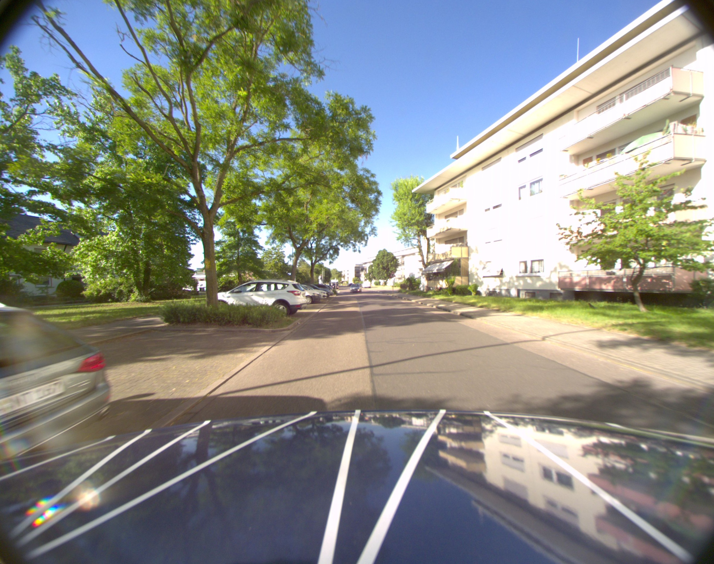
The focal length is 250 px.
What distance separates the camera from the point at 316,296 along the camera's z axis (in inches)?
745

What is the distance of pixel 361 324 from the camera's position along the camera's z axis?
982cm

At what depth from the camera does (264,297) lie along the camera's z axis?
11.0 metres

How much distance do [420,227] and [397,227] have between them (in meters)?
2.78

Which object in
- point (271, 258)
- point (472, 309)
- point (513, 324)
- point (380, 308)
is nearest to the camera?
point (513, 324)

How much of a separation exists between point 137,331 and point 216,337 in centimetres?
287

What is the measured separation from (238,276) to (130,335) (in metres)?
28.3

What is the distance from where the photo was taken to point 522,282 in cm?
1853

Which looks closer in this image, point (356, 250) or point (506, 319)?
point (506, 319)

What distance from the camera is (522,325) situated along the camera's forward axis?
8.85 m

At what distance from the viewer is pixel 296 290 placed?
11.2 meters

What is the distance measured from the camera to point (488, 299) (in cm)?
1757

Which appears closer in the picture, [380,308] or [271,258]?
[380,308]

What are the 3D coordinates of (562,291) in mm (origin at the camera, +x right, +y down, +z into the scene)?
(12137, 402, 14922)

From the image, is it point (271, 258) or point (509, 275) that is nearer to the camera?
point (509, 275)

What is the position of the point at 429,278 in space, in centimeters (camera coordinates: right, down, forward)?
(768, -73, 2725)

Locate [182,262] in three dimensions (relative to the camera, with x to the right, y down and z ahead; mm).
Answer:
(-13951, -1744, 19854)

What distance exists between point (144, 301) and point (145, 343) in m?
16.1

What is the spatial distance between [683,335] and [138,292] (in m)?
28.1

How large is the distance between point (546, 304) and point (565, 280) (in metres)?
2.59

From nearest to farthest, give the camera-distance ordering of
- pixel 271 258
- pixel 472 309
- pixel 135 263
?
pixel 472 309
pixel 135 263
pixel 271 258

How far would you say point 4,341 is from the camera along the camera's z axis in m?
2.03

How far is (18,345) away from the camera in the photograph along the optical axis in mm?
2080
